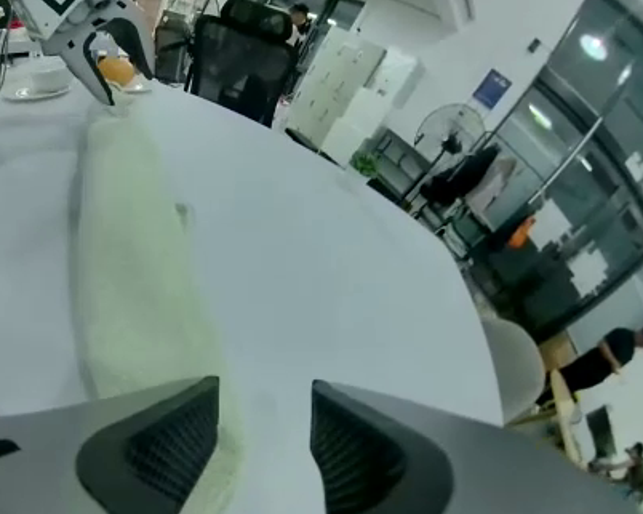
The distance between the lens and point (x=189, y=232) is 22.9 cm.
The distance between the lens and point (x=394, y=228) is 54.8 cm.
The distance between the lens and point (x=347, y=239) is 39.8 cm.
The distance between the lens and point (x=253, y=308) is 21.7 cm.
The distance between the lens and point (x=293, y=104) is 331.9 cm.
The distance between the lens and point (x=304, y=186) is 44.4 cm.
